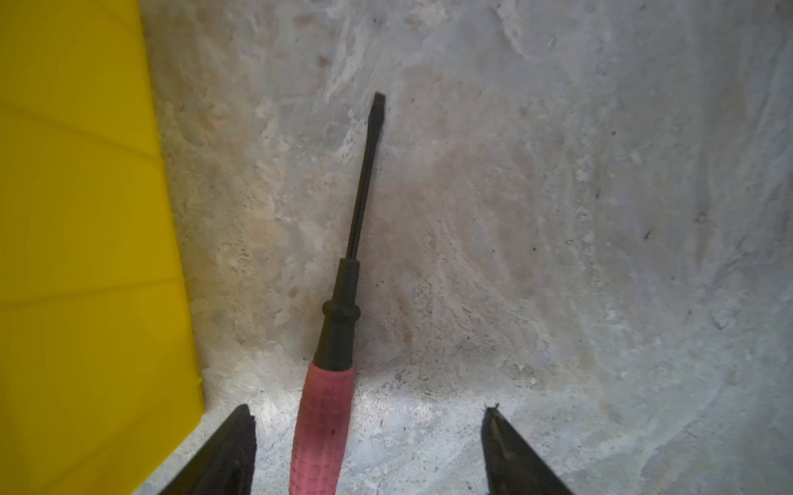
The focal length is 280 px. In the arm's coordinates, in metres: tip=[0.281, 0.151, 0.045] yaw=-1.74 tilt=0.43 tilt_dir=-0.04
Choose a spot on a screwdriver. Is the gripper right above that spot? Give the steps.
Screwdriver: at (326, 401)
Going straight down, the gripper lands at: (386, 373)
Error right in the image ≈ -0.023 m
Error up in the image ≈ -0.003 m
Image right, in the arm's axes = (cos(yaw), sin(yaw)) = (cos(-1.74), sin(-1.74)) = (-0.168, -0.986)
Image up, in the arm's axes = (-sin(yaw), cos(yaw)) = (0.986, -0.168)
Move = error right · image right + error up · image up = -0.023 · (-0.168, -0.986) + (-0.003) · (0.986, -0.168) = (0.001, 0.023) m
New position = tip + move = (0.281, 0.151) + (0.001, 0.023) = (0.282, 0.174) m
Distance to move = √(0.001² + 0.023²) = 0.023 m
Lined up (within 0.02 m)? 0.023 ≥ 0.02, so no
